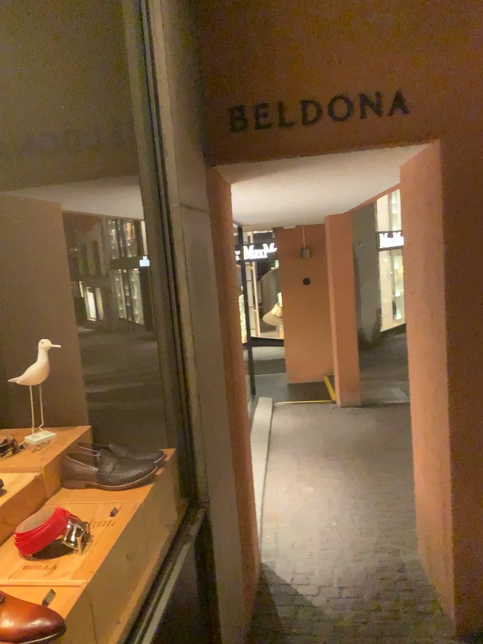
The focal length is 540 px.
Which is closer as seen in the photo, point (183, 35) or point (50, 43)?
point (50, 43)

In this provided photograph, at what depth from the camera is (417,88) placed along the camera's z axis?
6.82 feet

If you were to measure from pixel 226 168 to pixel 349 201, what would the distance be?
2.52 meters

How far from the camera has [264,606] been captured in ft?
8.51

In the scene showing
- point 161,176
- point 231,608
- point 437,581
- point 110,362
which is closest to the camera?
point 161,176

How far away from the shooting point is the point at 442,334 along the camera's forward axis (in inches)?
91.4

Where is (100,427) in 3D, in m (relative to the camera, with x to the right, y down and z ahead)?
(-0.47, 0.38, 1.81)

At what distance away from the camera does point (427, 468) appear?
2.49 meters

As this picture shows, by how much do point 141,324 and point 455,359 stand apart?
1331mm

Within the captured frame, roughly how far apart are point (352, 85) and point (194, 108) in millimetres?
627

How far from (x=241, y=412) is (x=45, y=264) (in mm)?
1306

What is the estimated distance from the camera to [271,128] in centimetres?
214

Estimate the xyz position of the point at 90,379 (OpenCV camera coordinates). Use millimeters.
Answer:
(-502, 218, 1796)

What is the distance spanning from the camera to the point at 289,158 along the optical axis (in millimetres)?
2205

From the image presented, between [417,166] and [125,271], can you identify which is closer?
[125,271]

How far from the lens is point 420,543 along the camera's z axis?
2.67 m

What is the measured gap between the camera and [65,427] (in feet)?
5.92

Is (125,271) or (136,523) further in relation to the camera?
(125,271)

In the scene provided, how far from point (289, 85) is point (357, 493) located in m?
3.03

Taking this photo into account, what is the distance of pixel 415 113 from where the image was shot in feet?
6.86

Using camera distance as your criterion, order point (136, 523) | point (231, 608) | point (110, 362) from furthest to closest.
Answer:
point (231, 608) → point (110, 362) → point (136, 523)

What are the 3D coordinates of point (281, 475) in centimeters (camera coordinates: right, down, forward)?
(35, 135, 450)

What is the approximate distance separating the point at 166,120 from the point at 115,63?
0.77 ft
